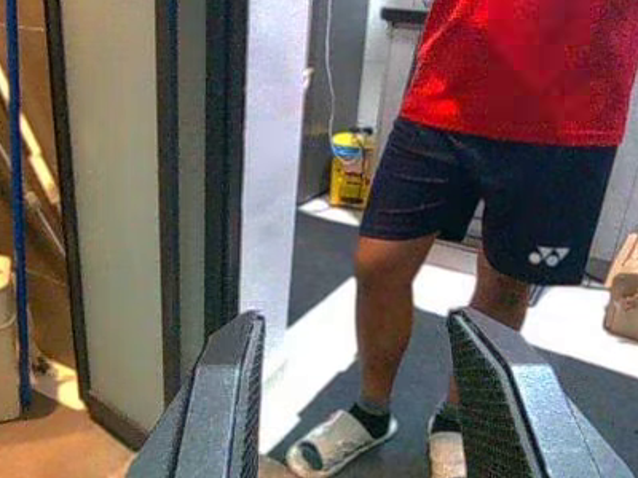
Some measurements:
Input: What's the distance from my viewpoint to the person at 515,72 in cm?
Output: 101.2 cm
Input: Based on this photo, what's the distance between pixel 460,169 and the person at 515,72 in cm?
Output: 17.7 cm
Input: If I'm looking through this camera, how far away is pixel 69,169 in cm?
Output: 120.8 cm
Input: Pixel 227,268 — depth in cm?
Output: 122.1 cm
